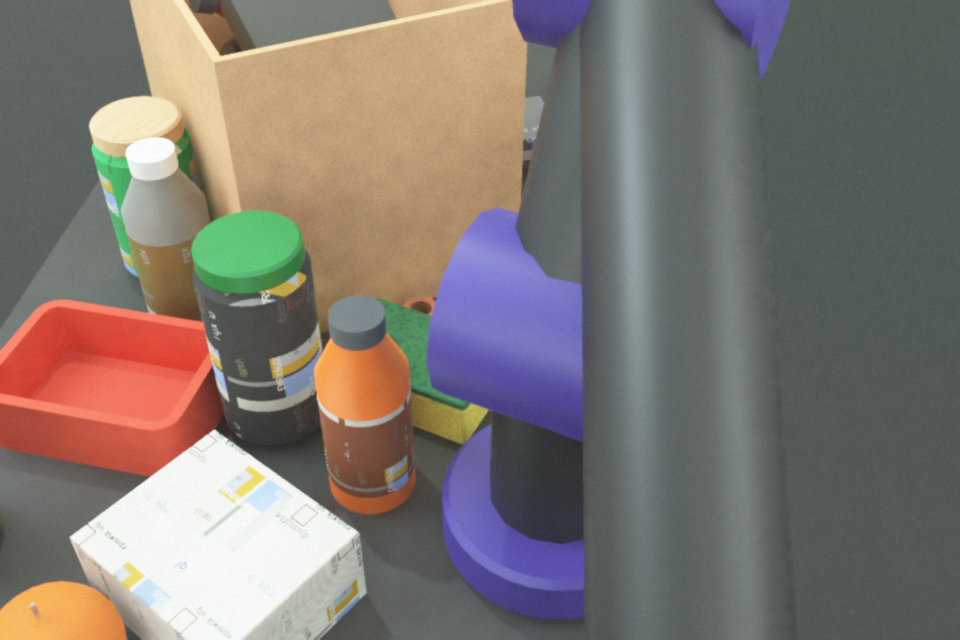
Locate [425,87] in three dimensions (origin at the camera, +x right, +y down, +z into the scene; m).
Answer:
(-0.034, -0.146, 0.637)

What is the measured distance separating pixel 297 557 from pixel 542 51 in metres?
0.69

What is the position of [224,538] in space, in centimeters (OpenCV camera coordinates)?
(-13.2, 11.2, 52.1)

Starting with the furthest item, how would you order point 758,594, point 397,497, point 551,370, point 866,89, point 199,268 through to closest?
point 866,89 → point 397,497 → point 199,268 → point 551,370 → point 758,594

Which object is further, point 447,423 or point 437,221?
point 437,221

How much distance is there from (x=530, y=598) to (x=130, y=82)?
7.515 ft

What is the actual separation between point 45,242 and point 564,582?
177.5 centimetres

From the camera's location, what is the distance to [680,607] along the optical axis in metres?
0.33

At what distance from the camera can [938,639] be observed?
1374mm

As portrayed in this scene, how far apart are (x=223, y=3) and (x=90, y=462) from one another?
0.32 metres

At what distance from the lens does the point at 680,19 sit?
400 mm

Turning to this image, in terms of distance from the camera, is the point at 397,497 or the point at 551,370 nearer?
the point at 551,370

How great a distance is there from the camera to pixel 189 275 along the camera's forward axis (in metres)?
0.68

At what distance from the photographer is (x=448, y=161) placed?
2.236 feet

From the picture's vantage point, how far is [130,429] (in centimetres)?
59.7

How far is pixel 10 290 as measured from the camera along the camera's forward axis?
1911mm

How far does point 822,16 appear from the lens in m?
2.82
